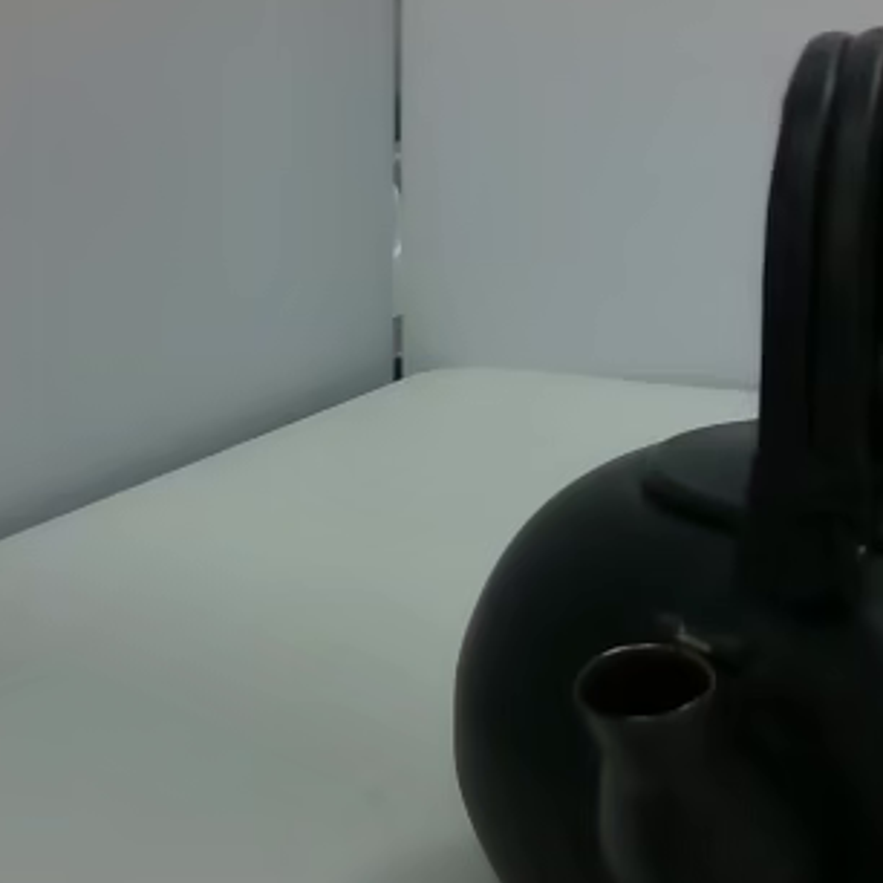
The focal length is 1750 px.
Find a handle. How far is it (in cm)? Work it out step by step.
Position in the image: (832, 327)
Opposite edges: (836, 613), (880, 29)
Apparent size = sqrt((880 - 836)^2 + (613 - 29)^2) = 586 px
Actual size ≈ 8.6 cm
Depth = focal length * actual size / apparent size = 1750 * 8.6 / 586 = 25.7 cm
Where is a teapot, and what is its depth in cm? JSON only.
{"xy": [861, 820], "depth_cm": 24.1}
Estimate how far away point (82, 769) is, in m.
0.402
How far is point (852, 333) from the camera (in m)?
0.242
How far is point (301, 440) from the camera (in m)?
0.692
